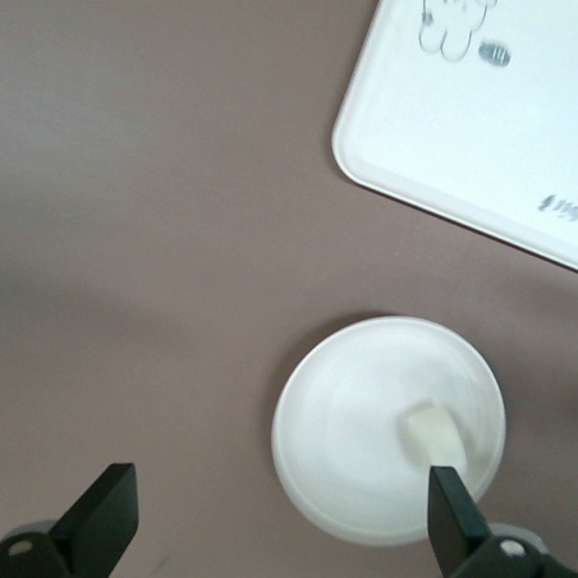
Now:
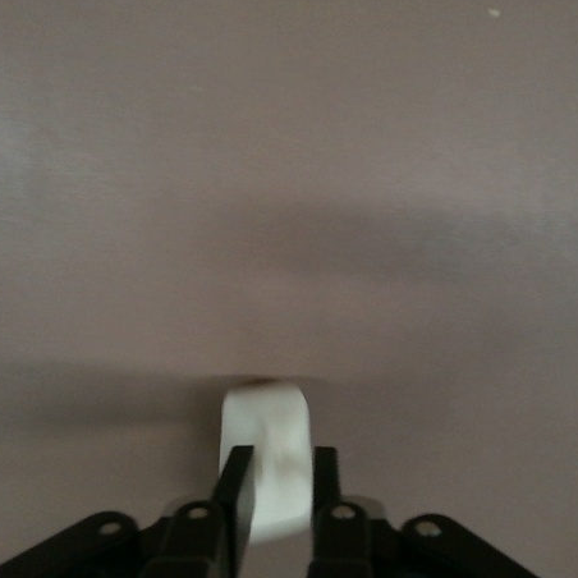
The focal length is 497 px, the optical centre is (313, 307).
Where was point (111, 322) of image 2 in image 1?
out of view
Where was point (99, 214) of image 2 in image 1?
[3, 15]
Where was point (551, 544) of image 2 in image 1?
[249, 319]
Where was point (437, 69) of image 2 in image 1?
out of view
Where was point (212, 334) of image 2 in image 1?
[51, 102]
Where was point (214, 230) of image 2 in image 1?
[64, 42]
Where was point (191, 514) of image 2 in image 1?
on the gripper
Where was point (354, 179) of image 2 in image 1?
[151, 34]
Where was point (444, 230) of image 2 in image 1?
[201, 79]
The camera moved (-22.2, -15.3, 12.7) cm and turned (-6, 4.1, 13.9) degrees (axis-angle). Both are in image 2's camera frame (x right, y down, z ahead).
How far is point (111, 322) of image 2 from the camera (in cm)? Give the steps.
In image 1: out of view, so can't triangulate
Depth ≈ 21.4 cm
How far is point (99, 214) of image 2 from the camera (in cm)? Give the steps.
In image 1: (3, 15)
Lens distortion: small
Corrected for the turn = (3, 15) rotated by (6, -4.1, -13.9) degrees = (-148, 22)
Parallax in x = -148 - 99 = -247 px
Pixels from centre = -148 - 313 = -461 px
Depth = (focal length · move right - pixels from centre · move ahead) / parallax = (497 · (-22.2) - (-461) · 12.7) / (-247) = (-11033.4 - (-5854.7)) / (-247) = -5178.7 / (-247) = 21.0 cm
